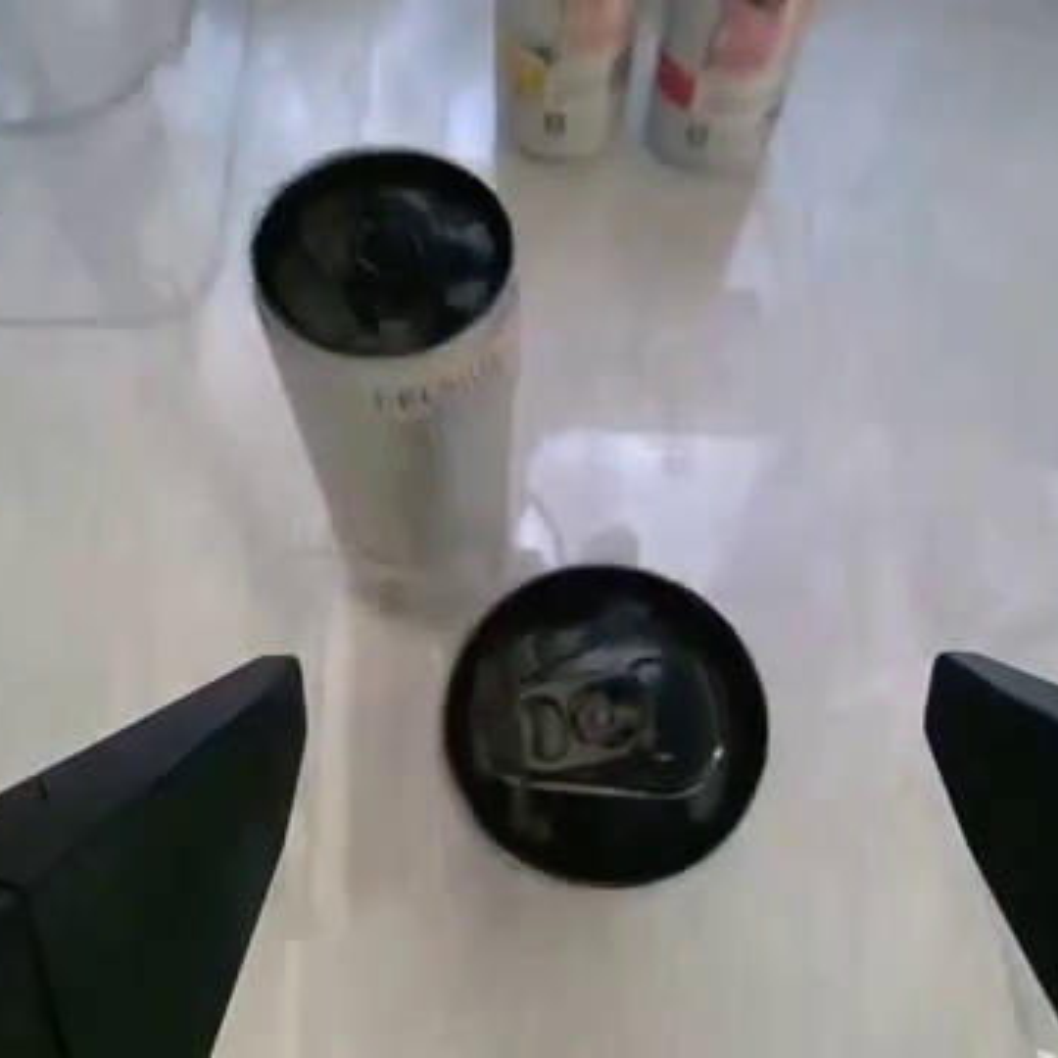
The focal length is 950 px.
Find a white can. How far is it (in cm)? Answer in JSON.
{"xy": [551, 69], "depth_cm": 36.6}
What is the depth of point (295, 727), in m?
0.10
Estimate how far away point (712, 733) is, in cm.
15.8
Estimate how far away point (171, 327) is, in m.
0.37
